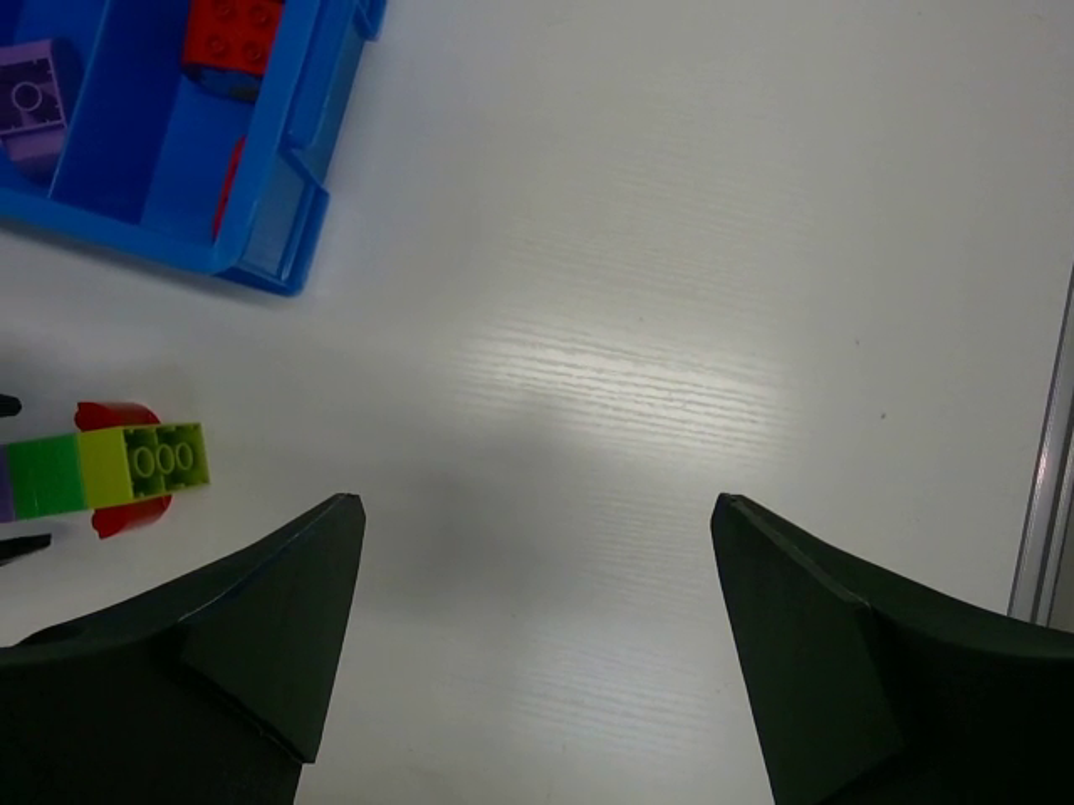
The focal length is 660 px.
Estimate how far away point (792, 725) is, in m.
0.104
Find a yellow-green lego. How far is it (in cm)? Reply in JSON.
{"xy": [140, 462], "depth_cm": 28.3}
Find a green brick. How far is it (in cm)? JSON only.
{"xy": [46, 473], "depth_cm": 26.3}
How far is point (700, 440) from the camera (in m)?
0.330
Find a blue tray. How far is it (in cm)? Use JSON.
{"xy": [140, 176], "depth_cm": 30.9}
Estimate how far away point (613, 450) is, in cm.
32.9
